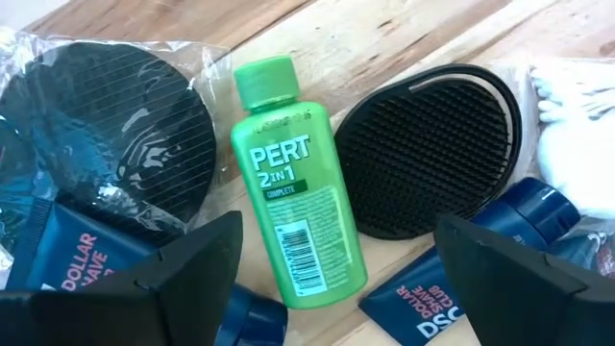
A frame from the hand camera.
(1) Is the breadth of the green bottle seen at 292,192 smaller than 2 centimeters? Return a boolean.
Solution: false
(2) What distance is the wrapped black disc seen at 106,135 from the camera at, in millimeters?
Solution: approx. 113 millimeters
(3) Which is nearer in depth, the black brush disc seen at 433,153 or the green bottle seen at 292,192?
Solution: the green bottle
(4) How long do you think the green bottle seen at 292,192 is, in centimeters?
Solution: approx. 9.6 centimeters
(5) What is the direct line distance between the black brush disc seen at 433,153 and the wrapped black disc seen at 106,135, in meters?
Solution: approx. 0.137 meters
